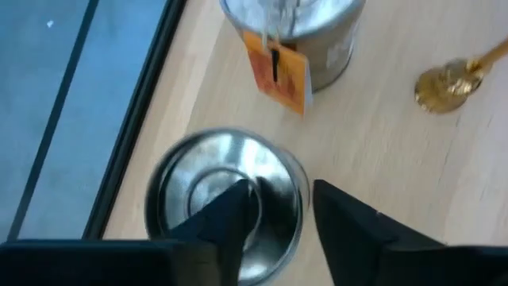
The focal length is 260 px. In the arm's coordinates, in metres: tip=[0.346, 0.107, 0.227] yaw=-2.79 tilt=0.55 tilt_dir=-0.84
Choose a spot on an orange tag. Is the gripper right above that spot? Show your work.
Orange tag: at (290, 90)
Going straight down, the gripper lands at: (280, 190)
Offset right in the image ≈ 0.003 m
Offset up in the image ≈ 0.053 m
Image right, in the arm's axes = (cos(yaw), sin(yaw)) = (cos(-2.79), sin(-2.79)) = (-0.939, -0.344)
Image up, in the arm's axes = (-sin(yaw), cos(yaw)) = (0.344, -0.939)
Move = offset right * image right + offset up * image up = 0.003 * (-0.939, -0.344) + 0.053 * (0.344, -0.939) = (0.015, -0.051) m
New position = tip + move = (0.346, 0.107) + (0.015, -0.051) = (0.361, 0.056) m
Distance to move = sqrt(0.015^2 + (-0.051)^2) = 0.053 m
Lined up (within 0.02 m)? 0.053 >= 0.02, so no
